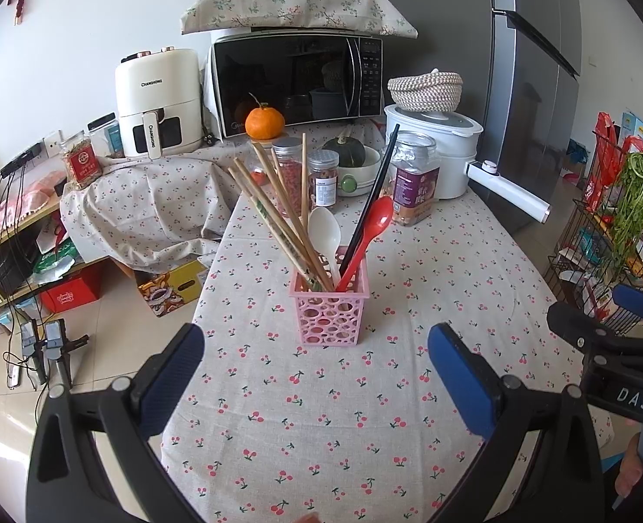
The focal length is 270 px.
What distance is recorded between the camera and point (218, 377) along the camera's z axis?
27.9 centimetres

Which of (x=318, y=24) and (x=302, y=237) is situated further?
(x=318, y=24)

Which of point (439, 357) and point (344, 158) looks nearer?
point (439, 357)

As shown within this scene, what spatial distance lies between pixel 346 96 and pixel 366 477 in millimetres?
774

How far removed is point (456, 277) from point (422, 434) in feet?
0.842

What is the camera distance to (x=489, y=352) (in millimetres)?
288

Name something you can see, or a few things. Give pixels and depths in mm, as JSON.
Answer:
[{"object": "woven cherry-print cloth", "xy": [326, 433], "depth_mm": 234}, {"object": "glossy red plastic spoon", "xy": [367, 234], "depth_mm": 279}, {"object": "smooth white plastic spoon", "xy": [325, 234], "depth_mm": 288}, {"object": "pink perforated plastic basket", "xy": [328, 319], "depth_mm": 278}]

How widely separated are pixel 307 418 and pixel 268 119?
51.0 centimetres

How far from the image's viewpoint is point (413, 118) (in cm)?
45.9

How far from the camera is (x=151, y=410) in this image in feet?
0.202

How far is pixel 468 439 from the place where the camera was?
0.209 m

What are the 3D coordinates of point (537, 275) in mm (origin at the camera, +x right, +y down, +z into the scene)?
(404, 31, 378)

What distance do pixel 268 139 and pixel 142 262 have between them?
1.533 ft

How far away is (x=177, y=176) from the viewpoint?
557mm

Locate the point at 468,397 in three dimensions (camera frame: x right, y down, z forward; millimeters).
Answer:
(51, 47, 73)

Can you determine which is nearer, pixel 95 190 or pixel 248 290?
pixel 248 290

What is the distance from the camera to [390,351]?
30.6cm

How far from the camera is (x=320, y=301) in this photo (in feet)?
0.857
